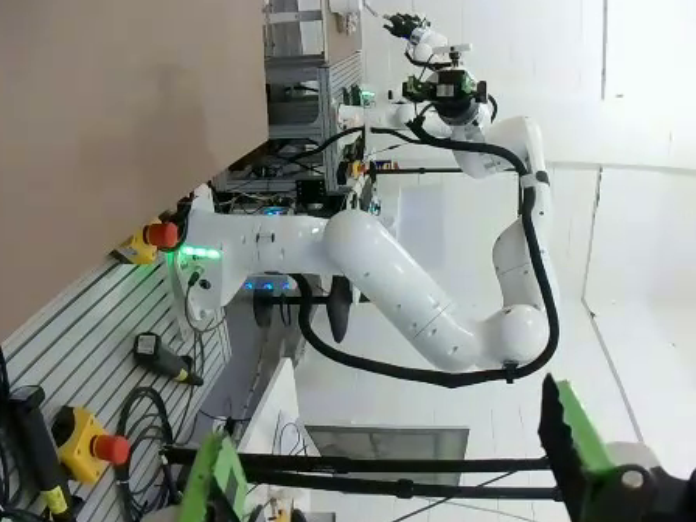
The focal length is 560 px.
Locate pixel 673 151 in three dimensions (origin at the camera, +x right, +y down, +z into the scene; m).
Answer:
(2.696, -0.945, 4.083)

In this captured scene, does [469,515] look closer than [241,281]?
No

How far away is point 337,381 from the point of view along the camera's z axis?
4.359 metres

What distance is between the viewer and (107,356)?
0.823 metres

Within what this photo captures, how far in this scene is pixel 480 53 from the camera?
4368 millimetres

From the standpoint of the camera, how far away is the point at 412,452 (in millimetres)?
1118

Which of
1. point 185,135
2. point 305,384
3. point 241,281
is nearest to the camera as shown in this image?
point 185,135

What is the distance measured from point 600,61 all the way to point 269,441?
4112 millimetres

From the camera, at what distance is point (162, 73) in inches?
27.41

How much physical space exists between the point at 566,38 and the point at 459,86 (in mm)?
3712

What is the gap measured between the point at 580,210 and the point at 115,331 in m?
4.425

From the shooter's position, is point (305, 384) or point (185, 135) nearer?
point (185, 135)

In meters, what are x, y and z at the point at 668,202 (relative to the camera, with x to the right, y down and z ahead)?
(2.682, -0.519, 4.172)

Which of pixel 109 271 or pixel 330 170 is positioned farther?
pixel 330 170

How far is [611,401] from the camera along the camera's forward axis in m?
3.507

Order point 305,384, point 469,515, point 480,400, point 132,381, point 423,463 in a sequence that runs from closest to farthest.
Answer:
point 423,463, point 132,381, point 469,515, point 480,400, point 305,384

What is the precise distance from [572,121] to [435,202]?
2.034m

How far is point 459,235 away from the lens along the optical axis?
467.5cm

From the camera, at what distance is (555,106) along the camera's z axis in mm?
4333

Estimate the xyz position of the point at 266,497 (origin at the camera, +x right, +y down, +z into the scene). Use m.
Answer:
(-0.197, 0.560, 1.241)

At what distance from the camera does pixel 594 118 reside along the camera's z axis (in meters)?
4.258

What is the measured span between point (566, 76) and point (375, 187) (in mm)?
2054

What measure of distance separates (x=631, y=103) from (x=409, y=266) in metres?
4.054
